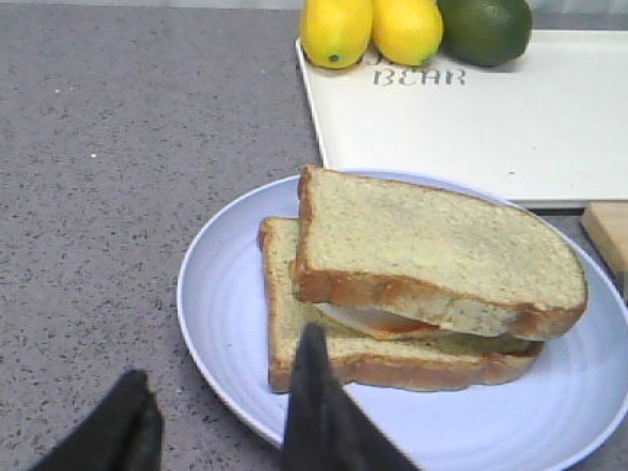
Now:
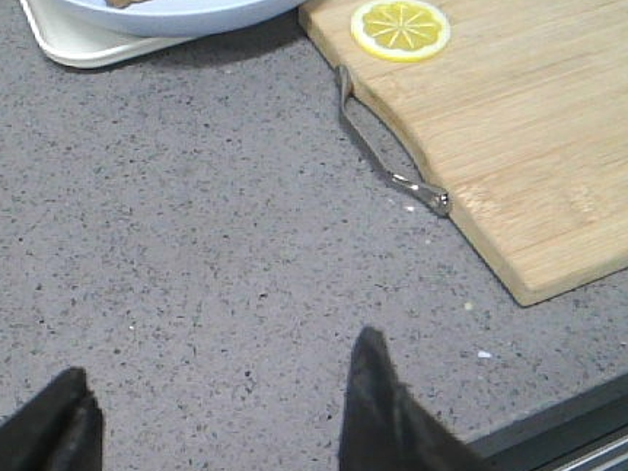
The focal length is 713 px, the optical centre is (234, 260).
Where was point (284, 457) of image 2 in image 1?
out of view
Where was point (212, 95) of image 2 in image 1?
hidden
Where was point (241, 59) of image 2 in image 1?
hidden
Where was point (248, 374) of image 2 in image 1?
out of view
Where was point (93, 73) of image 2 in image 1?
hidden
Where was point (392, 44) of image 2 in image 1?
out of view
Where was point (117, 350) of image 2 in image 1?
out of view
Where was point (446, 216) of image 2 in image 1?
out of view
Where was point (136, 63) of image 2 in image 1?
hidden
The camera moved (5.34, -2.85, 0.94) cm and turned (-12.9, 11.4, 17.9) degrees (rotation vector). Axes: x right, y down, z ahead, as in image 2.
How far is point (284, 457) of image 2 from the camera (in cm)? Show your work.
In image 1: out of view, so can't triangulate
Depth ≈ 29.3 cm
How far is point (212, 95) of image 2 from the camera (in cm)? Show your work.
In image 1: hidden, so can't triangulate
Depth ≈ 42.5 cm
